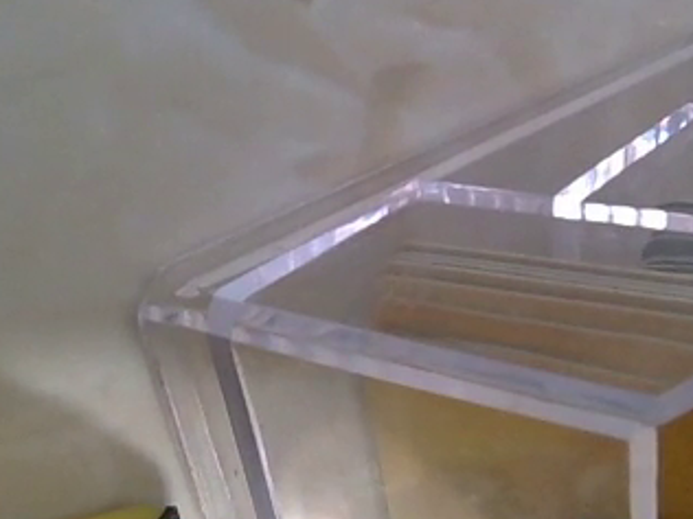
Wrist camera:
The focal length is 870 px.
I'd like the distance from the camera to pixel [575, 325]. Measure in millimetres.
about 80 millimetres
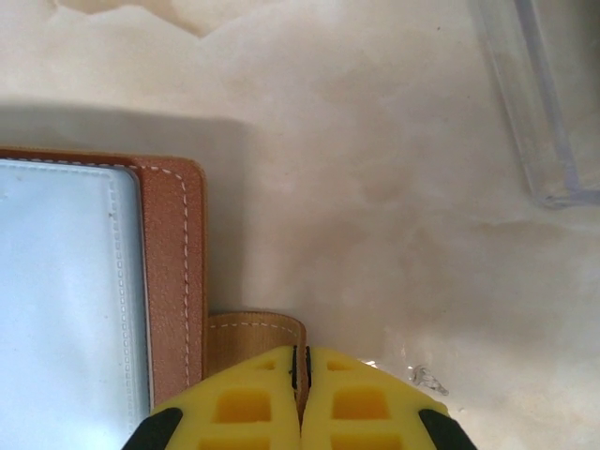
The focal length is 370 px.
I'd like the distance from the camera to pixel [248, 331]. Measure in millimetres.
about 99 millimetres
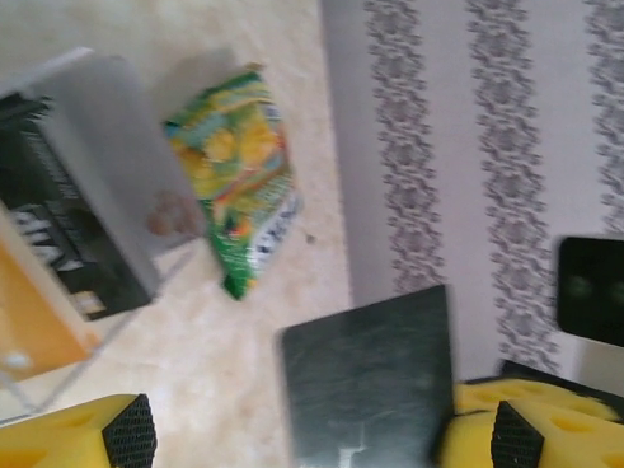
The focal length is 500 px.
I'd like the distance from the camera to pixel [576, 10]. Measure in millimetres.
about 589 millimetres
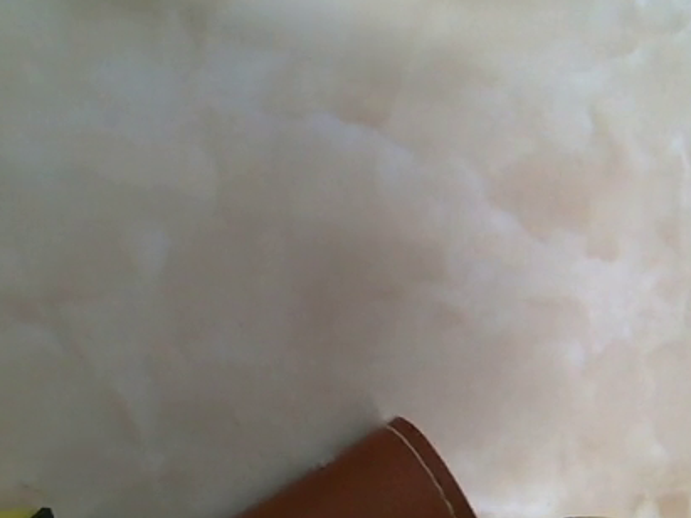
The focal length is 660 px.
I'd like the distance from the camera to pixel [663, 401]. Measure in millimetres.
about 145 millimetres
